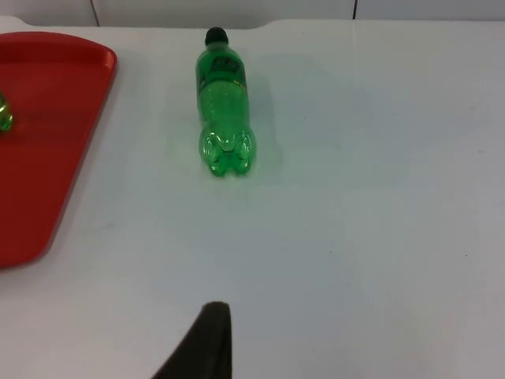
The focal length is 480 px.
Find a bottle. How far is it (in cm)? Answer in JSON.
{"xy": [226, 137], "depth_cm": 49.9}
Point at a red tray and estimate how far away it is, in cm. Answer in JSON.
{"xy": [57, 76], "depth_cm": 65.1}
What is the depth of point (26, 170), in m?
0.540
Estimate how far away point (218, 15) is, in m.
0.737
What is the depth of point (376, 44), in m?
0.680
